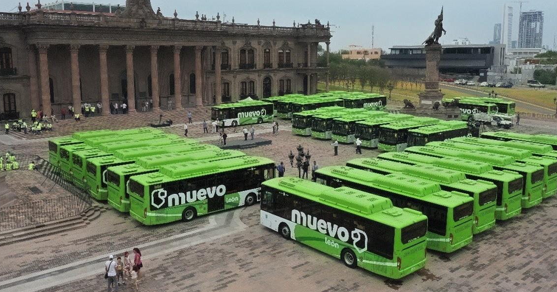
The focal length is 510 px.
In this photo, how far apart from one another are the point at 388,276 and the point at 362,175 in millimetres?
6643

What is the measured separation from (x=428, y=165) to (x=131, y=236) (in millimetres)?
14855

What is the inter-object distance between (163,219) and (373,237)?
33.4 feet

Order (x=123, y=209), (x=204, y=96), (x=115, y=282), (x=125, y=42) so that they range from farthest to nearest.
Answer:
(x=204, y=96) > (x=125, y=42) > (x=123, y=209) > (x=115, y=282)

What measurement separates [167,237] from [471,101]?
1995 inches

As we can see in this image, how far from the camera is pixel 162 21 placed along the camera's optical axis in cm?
5885

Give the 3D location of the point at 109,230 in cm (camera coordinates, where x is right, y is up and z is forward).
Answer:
(-777, -390, 2346)

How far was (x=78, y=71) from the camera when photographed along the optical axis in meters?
53.1

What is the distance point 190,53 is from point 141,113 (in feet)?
44.3

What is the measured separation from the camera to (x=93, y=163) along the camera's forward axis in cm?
2718

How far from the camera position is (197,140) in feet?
153

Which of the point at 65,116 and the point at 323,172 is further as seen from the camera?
the point at 65,116

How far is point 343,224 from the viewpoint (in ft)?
63.1

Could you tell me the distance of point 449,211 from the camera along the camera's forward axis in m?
19.5

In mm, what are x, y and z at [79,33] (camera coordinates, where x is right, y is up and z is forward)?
(-20398, 11519, 52272)

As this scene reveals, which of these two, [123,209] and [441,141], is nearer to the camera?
[123,209]

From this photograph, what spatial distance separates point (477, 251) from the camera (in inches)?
828

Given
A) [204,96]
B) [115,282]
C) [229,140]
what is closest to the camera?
[115,282]

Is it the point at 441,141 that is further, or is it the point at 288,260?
the point at 441,141

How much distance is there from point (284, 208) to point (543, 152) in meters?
17.1

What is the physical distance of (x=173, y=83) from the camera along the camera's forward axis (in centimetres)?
6651

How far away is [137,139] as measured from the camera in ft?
110

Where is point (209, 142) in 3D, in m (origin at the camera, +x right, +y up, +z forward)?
(-6.15, 0.35, 45.76)
